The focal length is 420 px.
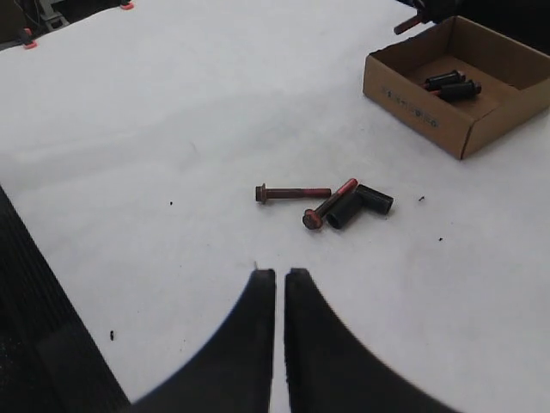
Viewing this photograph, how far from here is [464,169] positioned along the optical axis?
0.419 metres

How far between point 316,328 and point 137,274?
0.304 meters

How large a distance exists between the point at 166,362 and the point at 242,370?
0.261m

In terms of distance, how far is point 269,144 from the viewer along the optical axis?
18.22 inches

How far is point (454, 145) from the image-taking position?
42.3 cm

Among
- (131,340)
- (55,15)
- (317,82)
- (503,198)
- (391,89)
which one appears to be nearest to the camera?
(131,340)

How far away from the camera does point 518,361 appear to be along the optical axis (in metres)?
0.293

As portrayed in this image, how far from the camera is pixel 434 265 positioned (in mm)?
348

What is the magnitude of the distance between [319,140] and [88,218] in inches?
9.79

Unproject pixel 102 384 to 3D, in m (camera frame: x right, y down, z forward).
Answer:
(-0.126, 0.140, 0.301)

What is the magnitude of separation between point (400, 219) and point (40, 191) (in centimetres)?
36.5

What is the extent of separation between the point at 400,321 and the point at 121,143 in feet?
1.160

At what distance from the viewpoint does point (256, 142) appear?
0.468 meters

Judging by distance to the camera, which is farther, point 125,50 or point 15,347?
point 125,50

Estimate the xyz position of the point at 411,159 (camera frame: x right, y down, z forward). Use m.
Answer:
(0.135, -0.029, 0.432)

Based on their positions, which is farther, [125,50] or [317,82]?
[125,50]

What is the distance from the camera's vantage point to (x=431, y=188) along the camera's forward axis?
40.5cm

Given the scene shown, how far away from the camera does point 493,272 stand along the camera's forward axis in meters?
0.341

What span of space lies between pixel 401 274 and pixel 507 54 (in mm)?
320

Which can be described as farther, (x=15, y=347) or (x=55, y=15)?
(x=55, y=15)

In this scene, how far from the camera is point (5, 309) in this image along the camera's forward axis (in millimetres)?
359

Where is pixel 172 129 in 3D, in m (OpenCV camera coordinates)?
(-0.126, -0.068, 0.494)

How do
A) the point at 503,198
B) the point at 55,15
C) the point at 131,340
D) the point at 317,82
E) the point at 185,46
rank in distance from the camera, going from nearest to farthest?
the point at 131,340 < the point at 503,198 < the point at 317,82 < the point at 185,46 < the point at 55,15
